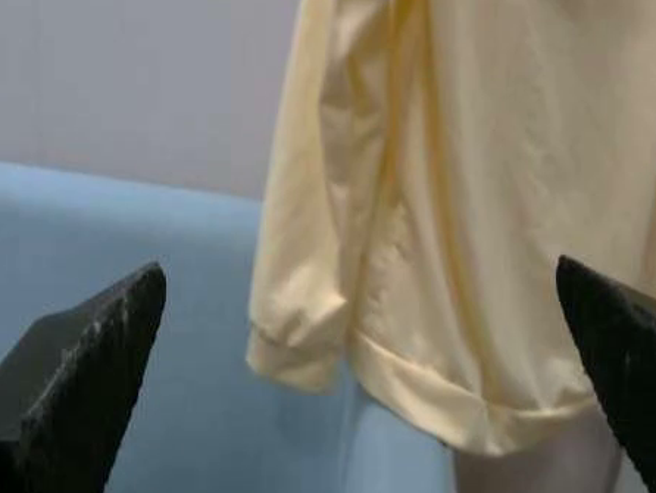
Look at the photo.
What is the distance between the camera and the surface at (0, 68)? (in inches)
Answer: Estimated at 30.2 in.
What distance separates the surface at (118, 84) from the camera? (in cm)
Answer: About 77.1 cm.
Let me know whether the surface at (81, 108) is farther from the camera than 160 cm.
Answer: no
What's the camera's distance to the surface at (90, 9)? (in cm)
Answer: Looks like 75.1 cm.
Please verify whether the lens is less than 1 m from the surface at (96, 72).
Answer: yes
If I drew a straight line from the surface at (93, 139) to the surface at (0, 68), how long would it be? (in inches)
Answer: Straight line: 6.4 in.
